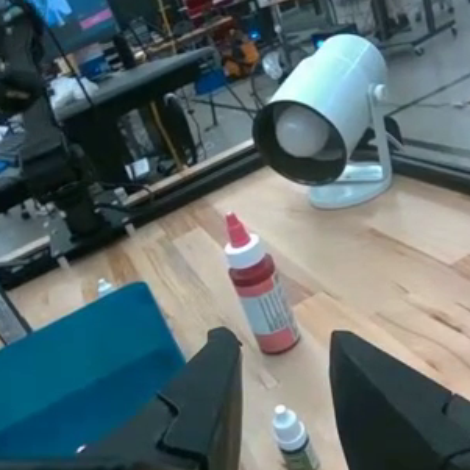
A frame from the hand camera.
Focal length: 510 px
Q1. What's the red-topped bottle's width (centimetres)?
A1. roughly 3.4 cm

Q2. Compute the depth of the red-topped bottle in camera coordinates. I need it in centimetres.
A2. The camera is 37.8 cm from the red-topped bottle.

